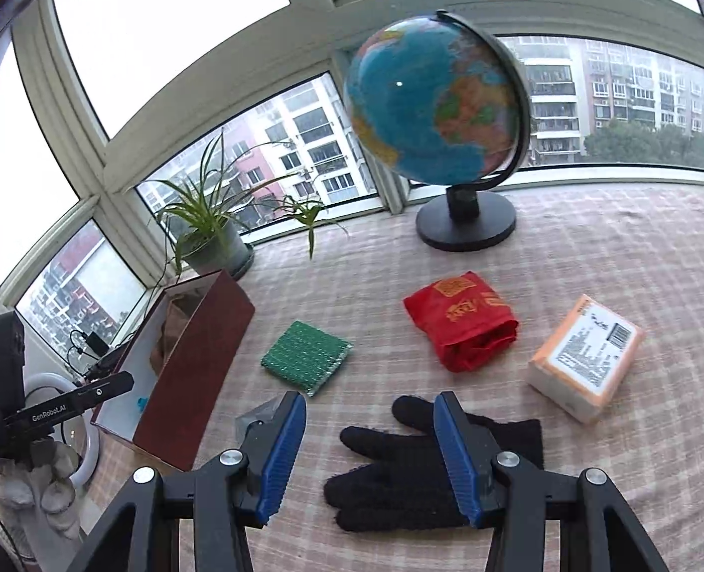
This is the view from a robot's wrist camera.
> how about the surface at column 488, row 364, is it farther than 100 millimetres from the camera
yes
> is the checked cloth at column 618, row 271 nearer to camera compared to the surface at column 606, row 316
no
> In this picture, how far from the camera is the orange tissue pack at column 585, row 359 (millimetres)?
~211 millimetres
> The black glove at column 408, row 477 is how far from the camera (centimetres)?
~22 centimetres
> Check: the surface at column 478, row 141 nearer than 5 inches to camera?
no
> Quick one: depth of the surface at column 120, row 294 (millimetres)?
~731 millimetres
